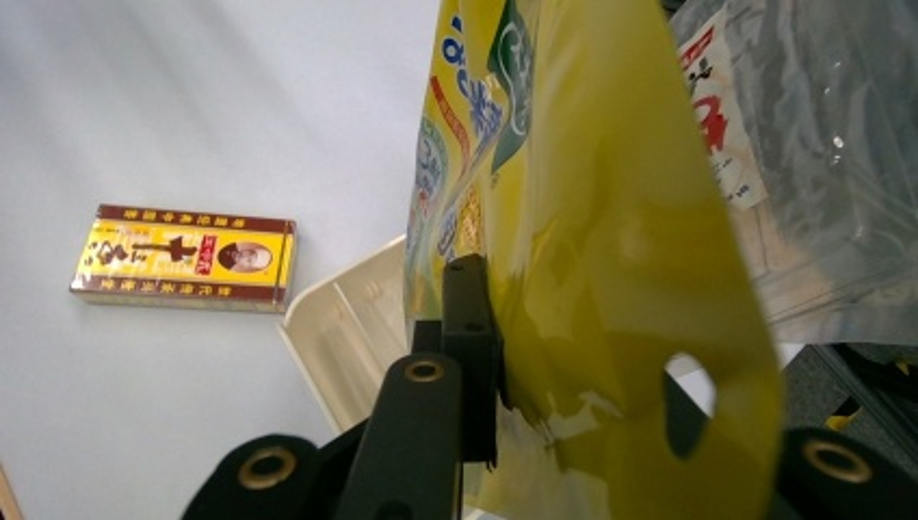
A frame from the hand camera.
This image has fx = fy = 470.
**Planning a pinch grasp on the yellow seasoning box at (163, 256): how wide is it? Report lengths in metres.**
0.060 metres

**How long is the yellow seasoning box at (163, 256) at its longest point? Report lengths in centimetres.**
12.0 centimetres

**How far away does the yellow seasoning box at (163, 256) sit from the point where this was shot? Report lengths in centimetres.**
29.1 centimetres

